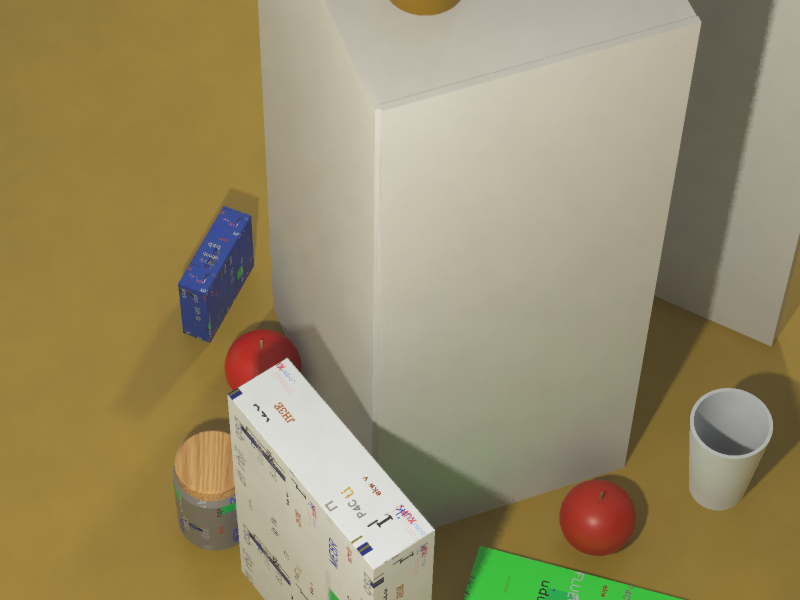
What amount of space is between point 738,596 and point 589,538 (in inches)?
5.25

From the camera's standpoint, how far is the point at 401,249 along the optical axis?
169.7cm

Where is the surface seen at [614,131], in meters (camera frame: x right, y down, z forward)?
(0.145, -0.114, 1.675)

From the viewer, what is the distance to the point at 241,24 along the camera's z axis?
2349 millimetres

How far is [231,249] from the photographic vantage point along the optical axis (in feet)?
6.91

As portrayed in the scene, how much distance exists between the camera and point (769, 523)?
2.05 metres

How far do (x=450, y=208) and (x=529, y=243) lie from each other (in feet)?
0.31

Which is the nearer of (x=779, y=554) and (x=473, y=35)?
(x=473, y=35)

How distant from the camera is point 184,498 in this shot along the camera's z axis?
6.459ft

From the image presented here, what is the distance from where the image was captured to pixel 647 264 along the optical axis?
72.01 inches

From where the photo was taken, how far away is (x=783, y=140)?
193.1cm

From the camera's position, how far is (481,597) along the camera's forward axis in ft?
6.53

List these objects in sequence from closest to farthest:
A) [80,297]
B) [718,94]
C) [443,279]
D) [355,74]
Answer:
[355,74] < [443,279] < [718,94] < [80,297]

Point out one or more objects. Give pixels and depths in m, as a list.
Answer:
- jar [206,491]: 1.950 m

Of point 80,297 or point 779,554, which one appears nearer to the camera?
point 779,554

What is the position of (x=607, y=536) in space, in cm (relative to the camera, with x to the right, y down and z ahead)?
(16.7, 19.0, 198.9)

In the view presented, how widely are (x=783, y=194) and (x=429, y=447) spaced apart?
35.0 centimetres

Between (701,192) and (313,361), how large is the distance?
348mm
